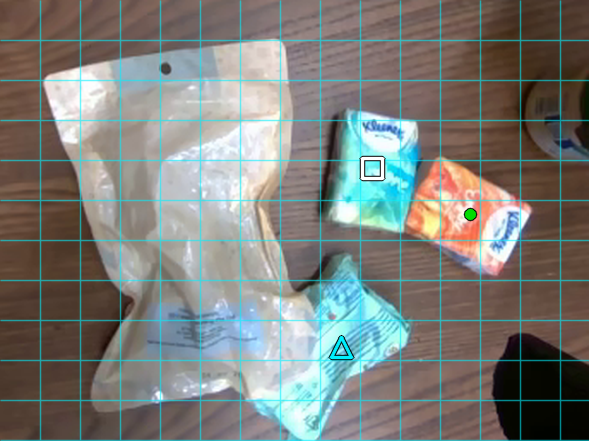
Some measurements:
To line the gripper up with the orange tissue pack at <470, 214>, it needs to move 0.158 meters to the right.
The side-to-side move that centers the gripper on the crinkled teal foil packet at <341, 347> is 0.071 meters to the right.
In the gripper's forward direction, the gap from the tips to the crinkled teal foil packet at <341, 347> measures 0.195 meters.
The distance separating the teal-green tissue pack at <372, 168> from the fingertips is 0.282 meters.
